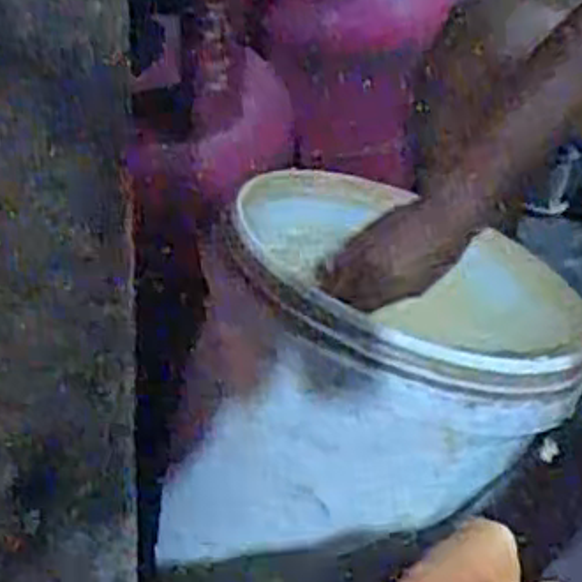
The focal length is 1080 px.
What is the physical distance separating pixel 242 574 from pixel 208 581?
0.105 feet

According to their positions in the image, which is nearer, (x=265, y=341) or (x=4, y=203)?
(x=4, y=203)

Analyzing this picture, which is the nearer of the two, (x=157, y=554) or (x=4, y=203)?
(x=4, y=203)

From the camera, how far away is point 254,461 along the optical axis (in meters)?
0.839

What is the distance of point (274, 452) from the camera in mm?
830

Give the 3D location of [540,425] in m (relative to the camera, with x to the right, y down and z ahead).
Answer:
(0.177, 0.096, 0.778)

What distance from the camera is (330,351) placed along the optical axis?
0.773m

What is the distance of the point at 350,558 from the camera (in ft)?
2.783

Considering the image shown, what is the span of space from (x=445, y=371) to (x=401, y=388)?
0.035m

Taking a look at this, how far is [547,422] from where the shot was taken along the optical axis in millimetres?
776

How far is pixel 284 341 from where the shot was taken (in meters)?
0.788

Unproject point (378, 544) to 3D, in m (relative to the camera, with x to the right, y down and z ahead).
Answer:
(0.067, 0.195, 0.839)

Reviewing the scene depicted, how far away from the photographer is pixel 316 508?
838mm

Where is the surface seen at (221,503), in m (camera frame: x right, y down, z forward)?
(-0.056, 0.170, 0.860)

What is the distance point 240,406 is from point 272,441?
0.036m

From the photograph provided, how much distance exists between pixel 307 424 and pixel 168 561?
0.188 m

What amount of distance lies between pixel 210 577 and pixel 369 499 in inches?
6.35

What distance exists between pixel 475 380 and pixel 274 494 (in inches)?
7.59

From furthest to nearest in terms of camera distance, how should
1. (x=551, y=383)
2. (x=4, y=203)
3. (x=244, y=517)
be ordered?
(x=244, y=517) → (x=551, y=383) → (x=4, y=203)

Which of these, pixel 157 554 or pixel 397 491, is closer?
pixel 397 491

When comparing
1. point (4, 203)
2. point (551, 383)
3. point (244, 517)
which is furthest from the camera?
point (244, 517)

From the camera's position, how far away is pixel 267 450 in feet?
2.728

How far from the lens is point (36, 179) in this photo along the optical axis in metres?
0.521
